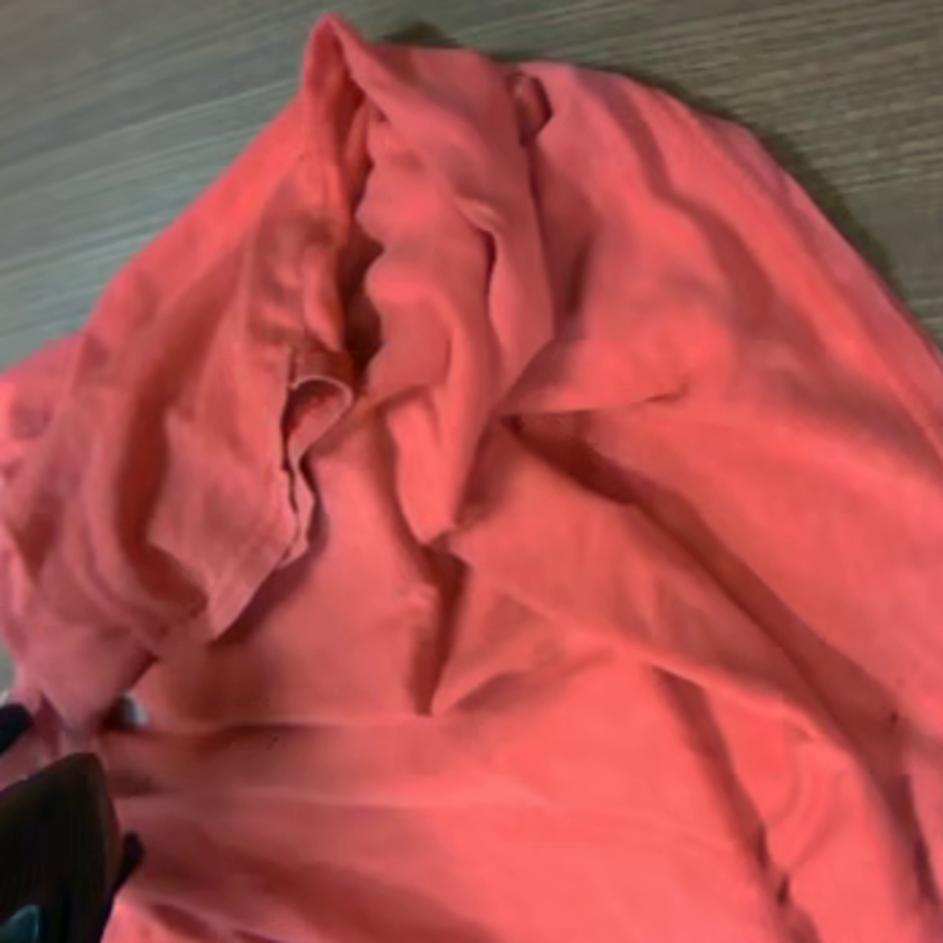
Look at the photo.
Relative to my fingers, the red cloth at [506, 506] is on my left.
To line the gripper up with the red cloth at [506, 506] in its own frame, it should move 1.8 cm to the left and 5.9 cm down.
